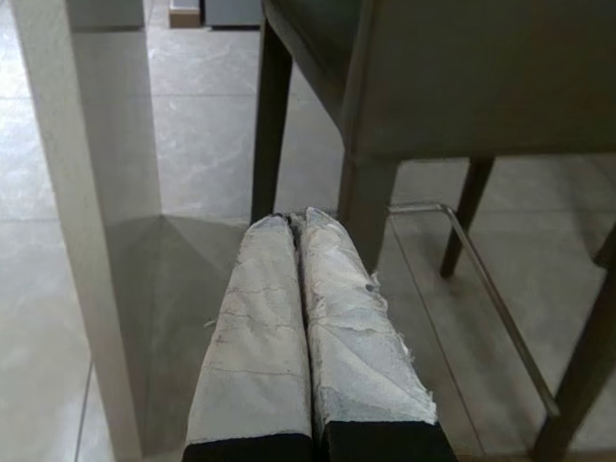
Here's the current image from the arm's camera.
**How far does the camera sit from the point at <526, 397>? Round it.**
0.95 meters

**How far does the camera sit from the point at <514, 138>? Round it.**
0.50 meters

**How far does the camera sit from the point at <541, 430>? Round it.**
0.83 meters

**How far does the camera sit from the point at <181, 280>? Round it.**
1.08 meters

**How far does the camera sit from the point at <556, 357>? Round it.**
1.02 meters

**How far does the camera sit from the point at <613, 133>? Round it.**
0.52 meters

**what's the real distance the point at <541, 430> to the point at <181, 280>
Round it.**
0.63 meters

